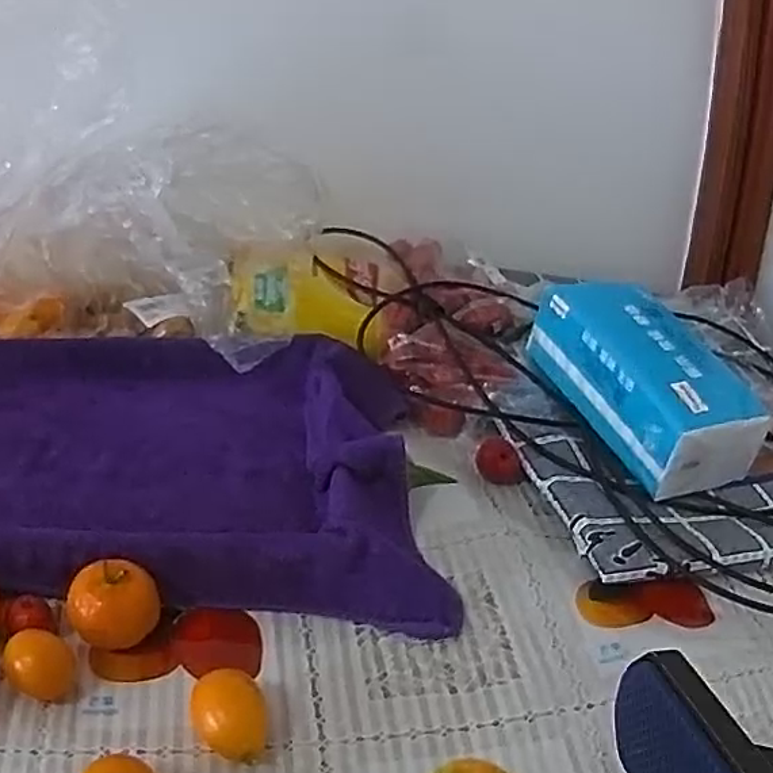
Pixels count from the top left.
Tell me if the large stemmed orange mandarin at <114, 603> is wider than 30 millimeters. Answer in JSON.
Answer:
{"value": true}
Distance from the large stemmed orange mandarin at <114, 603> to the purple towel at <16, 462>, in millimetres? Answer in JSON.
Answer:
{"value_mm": 169}
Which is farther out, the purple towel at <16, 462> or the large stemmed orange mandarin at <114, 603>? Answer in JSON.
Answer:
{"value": "purple towel"}
